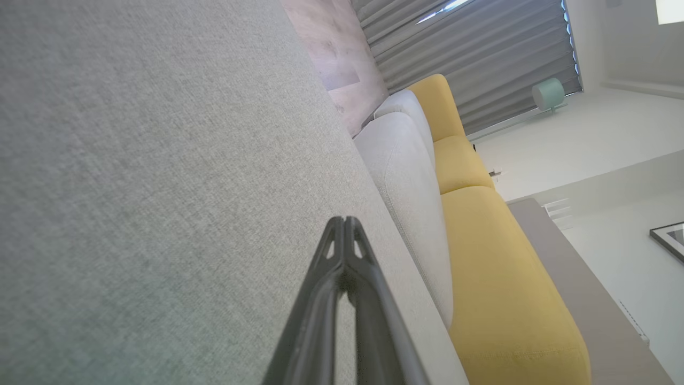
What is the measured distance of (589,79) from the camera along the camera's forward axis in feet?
9.194

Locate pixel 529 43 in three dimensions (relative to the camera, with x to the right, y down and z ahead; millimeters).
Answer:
(2120, -1807, 2824)

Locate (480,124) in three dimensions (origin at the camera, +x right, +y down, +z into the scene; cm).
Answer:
(180.4, -102.8, 334.2)

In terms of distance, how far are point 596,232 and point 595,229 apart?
0.113 feet

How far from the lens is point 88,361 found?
3.19 inches

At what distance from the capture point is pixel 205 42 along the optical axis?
170 mm

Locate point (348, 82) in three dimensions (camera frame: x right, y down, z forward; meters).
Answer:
(0.053, -0.873, 1.866)

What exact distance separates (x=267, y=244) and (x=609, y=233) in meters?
2.142

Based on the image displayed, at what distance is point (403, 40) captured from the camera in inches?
123.14

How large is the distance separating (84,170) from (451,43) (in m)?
3.748

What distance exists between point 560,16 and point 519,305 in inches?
136.96

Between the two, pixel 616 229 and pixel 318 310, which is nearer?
pixel 318 310

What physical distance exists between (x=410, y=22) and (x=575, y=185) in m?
2.551

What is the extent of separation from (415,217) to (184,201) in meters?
0.629

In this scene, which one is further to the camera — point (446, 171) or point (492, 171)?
point (492, 171)

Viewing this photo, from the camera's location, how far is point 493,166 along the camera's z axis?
236.6 centimetres

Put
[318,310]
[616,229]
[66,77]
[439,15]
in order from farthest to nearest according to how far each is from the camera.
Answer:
[439,15] → [616,229] → [66,77] → [318,310]

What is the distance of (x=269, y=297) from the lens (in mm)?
149

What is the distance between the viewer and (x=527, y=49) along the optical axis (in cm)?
286.0

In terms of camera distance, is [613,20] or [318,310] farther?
[613,20]

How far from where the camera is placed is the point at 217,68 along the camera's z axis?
6.76 inches

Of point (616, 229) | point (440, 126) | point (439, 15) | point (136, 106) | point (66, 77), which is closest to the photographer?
point (66, 77)

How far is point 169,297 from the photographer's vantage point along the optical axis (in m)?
0.107
